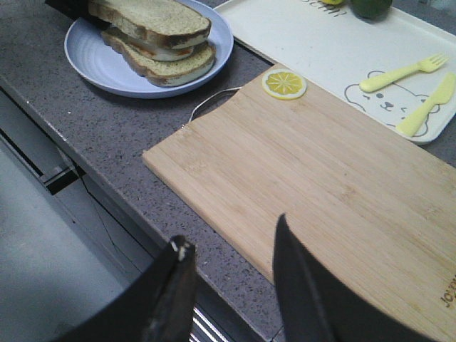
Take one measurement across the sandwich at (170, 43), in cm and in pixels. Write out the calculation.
Physical span ≈ 14.8 cm
Endpoints: (105, 43), (208, 43)
Apparent span = 208 − 105 = 103 px
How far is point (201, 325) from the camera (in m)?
0.378
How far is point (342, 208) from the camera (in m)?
0.352
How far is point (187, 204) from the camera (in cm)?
35.9
